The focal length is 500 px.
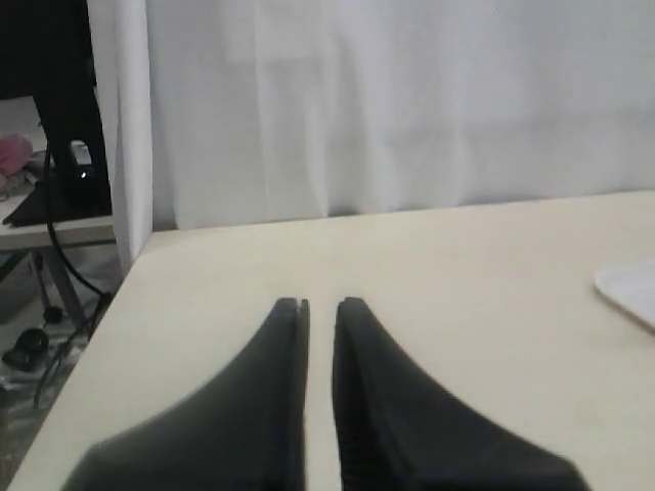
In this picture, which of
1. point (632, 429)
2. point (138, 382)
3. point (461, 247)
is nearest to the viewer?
point (632, 429)

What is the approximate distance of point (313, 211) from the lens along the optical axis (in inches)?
27.04

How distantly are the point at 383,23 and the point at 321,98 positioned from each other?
11.3 centimetres

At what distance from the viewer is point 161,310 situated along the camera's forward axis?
51.2 centimetres

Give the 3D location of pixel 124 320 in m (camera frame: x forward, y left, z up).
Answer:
(0.501, 0.198, -0.097)

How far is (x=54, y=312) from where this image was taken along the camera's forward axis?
59.36 inches

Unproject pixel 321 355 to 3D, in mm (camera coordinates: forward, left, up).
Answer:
(437, 3, -115)

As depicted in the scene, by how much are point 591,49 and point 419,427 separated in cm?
70.5

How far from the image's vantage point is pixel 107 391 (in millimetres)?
412

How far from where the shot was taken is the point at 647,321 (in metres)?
0.446

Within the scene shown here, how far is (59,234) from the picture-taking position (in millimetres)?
739

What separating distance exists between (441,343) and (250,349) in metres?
0.380

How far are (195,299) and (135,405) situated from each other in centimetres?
14.7

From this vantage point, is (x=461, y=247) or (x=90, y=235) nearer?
(x=461, y=247)

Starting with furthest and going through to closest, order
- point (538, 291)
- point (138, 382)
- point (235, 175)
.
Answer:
point (235, 175) > point (538, 291) > point (138, 382)

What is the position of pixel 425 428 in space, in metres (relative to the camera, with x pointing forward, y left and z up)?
(0.064, -0.013, -0.026)

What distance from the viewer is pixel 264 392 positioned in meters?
0.073

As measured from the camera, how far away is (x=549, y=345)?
0.432 m

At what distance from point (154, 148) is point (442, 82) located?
372 mm

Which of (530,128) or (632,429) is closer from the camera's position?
(632,429)

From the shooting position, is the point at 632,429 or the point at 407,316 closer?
the point at 632,429

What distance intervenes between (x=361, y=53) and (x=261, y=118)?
0.470ft

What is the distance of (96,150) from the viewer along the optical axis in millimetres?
773
